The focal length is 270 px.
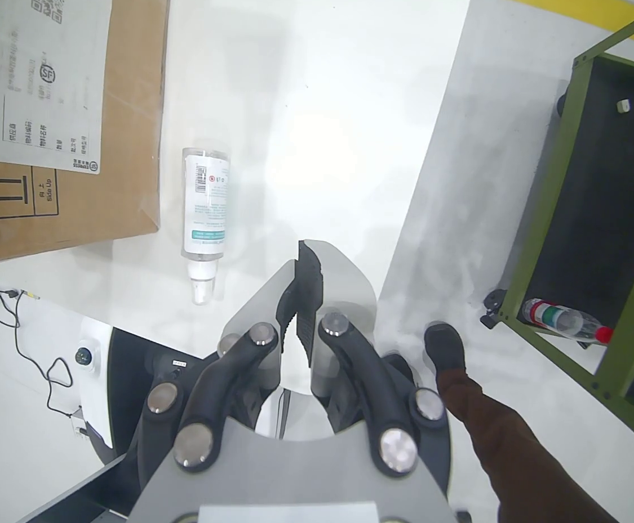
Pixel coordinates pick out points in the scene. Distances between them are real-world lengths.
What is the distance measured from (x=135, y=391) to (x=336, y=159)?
852mm

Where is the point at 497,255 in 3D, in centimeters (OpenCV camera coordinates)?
(55.3, -1.7, 84.2)

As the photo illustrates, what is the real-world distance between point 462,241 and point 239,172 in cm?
79.0

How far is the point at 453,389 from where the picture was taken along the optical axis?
30.54 inches

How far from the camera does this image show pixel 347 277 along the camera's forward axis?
0.336ft

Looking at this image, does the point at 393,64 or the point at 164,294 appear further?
the point at 164,294

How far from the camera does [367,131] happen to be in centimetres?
23.0

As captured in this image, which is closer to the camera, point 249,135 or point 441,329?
point 249,135

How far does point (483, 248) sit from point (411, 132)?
2.484 ft

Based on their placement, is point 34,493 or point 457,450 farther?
point 34,493

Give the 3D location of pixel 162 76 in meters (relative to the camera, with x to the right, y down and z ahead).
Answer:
(-0.149, -0.176, 0.242)

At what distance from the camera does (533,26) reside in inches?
27.45

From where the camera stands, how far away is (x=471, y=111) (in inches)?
30.20

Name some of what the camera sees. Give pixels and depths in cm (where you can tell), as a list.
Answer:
- green cart [599,201]
- spray bottle [205,205]: 22.8 cm

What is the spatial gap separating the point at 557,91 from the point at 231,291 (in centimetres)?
102.2

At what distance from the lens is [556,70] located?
0.71m

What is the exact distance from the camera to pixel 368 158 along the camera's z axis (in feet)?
0.77

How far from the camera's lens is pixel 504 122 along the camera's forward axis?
2.501ft
